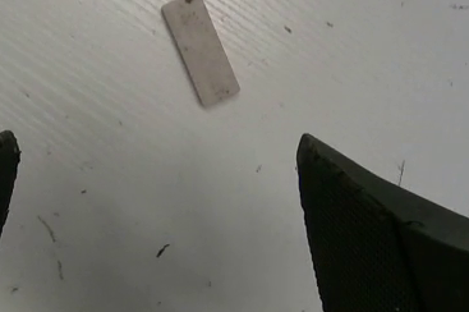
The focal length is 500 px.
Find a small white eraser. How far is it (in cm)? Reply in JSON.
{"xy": [185, 14], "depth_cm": 24.5}
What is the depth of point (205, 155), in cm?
26.0
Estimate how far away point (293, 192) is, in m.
0.263
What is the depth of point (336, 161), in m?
0.122
